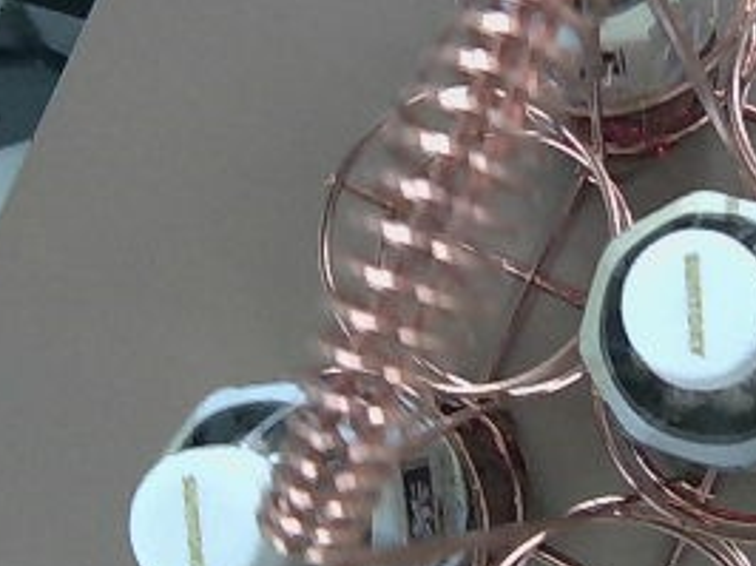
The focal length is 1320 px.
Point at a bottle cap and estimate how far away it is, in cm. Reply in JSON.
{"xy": [700, 305], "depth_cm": 25.5}
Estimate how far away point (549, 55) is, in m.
0.24
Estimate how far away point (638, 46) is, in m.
0.34
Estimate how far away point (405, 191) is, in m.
0.24
